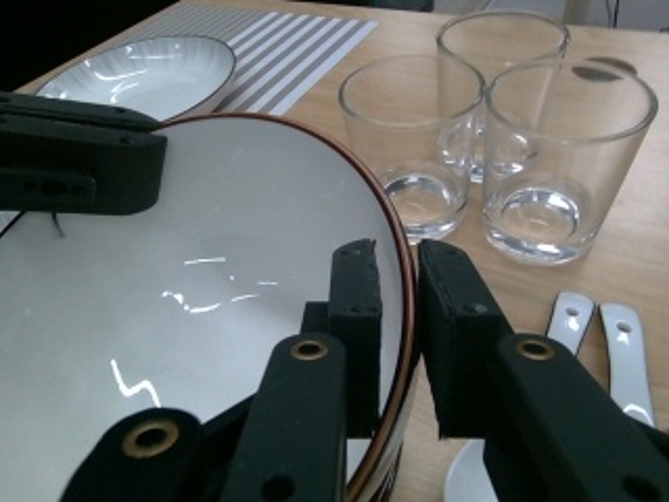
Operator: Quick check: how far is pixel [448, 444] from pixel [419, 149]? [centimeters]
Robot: 13.3 centimetres
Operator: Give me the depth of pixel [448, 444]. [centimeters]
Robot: 18.8 centimetres
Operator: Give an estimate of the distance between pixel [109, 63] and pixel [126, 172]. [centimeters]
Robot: 40.6 centimetres
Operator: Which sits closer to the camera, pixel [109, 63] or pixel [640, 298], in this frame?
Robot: pixel [640, 298]
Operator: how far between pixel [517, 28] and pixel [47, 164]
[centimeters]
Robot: 26.6 centimetres
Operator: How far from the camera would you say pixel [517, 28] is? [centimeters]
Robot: 27.1 centimetres
